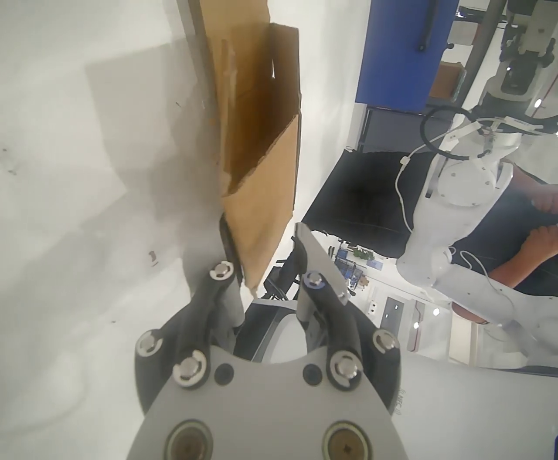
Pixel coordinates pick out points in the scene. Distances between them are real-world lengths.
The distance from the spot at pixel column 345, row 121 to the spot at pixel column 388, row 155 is 19.7 inches.
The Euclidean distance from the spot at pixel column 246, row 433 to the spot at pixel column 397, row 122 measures 184.0 inches.
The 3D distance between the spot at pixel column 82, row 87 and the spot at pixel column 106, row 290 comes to 3.8 inches.
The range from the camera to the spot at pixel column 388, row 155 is 32.6 inches.
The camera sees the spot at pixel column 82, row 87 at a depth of 2.8 inches.
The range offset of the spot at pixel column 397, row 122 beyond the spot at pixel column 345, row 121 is 125.3 inches.
